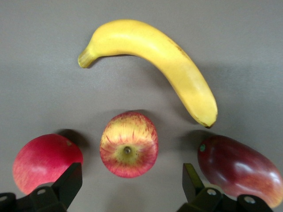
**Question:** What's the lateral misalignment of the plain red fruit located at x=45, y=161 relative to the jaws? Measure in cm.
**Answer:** From here, 10.0 centimeters left.

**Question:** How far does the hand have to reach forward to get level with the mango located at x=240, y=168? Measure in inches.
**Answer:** Still 1.1 inches.

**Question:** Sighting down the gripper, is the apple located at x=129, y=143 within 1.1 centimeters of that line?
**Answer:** No

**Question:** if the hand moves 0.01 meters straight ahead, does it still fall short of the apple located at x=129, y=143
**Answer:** Yes

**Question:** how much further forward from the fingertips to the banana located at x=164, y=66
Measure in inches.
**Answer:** Roughly 1.5 inches.

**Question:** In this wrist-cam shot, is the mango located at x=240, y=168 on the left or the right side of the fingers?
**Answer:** My answer: right.

